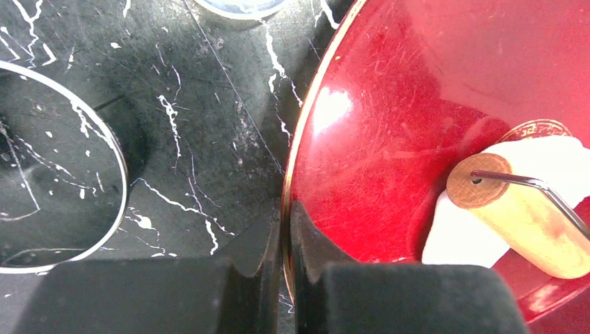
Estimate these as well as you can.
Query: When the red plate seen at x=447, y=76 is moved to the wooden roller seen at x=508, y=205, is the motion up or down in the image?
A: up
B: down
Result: B
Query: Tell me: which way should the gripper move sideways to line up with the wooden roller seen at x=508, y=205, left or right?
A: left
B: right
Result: B
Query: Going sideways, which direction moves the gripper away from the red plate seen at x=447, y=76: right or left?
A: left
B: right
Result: A
